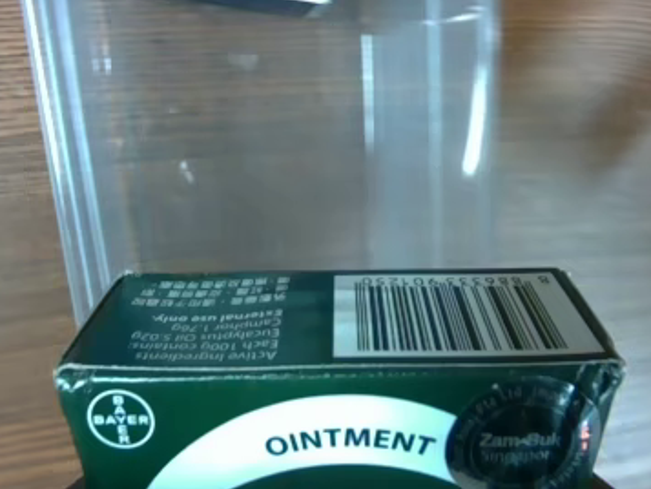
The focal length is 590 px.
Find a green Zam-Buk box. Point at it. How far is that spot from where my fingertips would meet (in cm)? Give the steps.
Where the fingertips would meet: at (340, 477), depth: about 9.5 cm
Green Zam-Buk box: at (338, 422), depth: about 6.7 cm
Forward = object depth - fingertip depth = 6.7 - 9.5 = -2.8 cm
Right of the fingertips: about 0.0 cm
Down from the fingertips: about -1.6 cm
Straight-line distance = sqrt(forward^2 + right^2 + down^2) = sqrt((-2.8)^2 + 0.0^2 + (-1.6)^2) = 3.2 cm
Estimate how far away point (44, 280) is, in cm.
25.5
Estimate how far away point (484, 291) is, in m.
0.080
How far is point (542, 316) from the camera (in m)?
0.074
